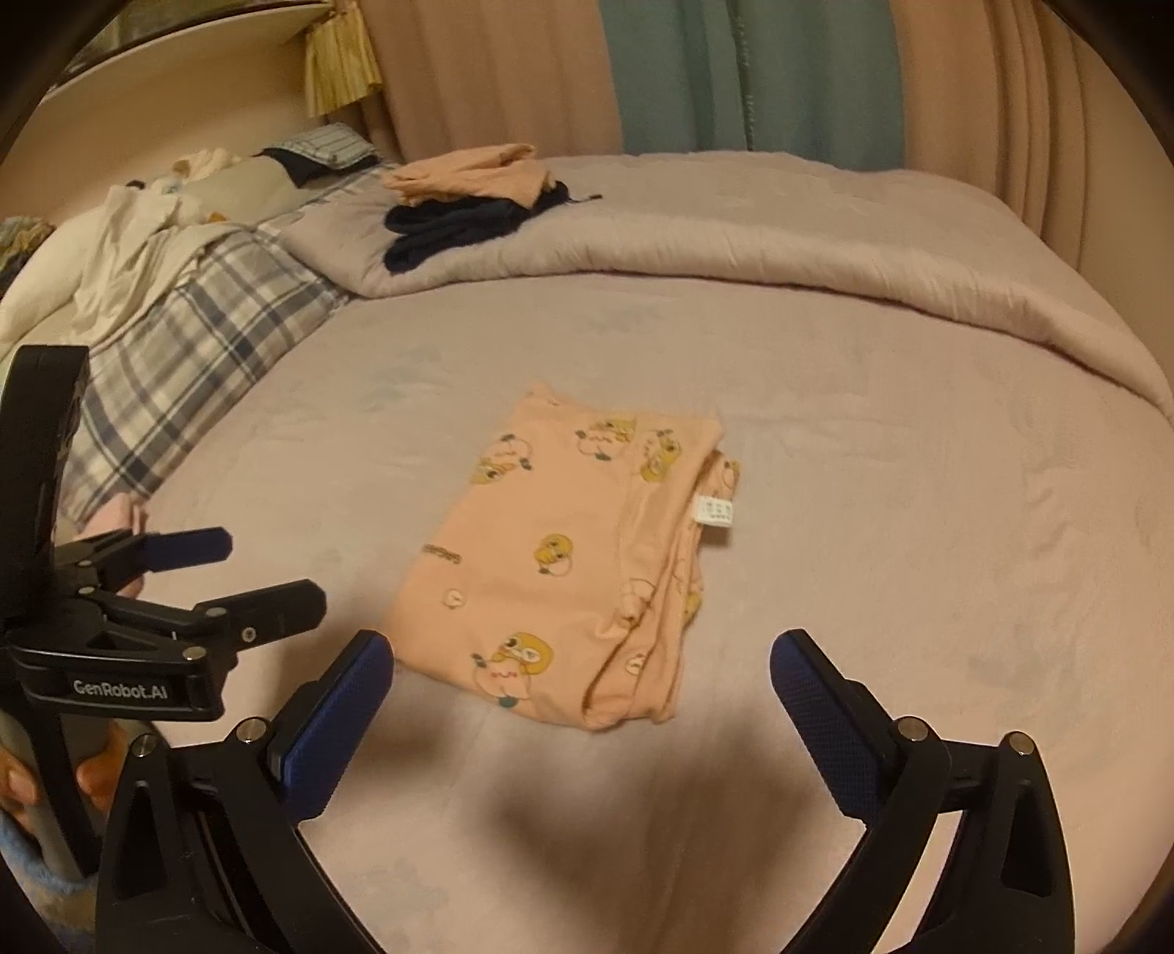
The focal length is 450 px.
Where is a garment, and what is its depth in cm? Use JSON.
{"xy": [552, 597], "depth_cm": 24.6}
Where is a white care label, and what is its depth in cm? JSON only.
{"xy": [711, 511], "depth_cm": 26.2}
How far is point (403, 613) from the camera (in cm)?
26.2
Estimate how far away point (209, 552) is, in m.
0.152
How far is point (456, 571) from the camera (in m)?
0.269
